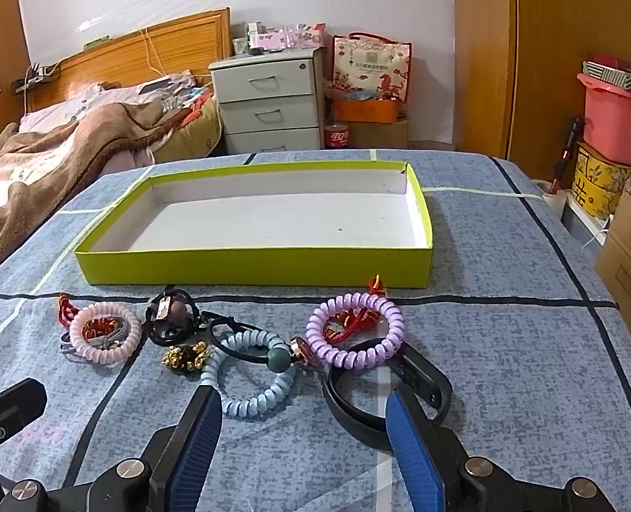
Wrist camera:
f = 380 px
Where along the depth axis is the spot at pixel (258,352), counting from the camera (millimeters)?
Approx. 212 mm.
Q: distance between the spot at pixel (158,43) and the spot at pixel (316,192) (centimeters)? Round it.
Approx. 178 cm.
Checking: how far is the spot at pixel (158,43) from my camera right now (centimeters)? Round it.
Approx. 158 cm.
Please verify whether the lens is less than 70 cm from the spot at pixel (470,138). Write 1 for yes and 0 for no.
0
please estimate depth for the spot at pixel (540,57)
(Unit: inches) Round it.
Approx. 32 in.
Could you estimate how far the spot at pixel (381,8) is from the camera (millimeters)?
Approx. 1475 mm.
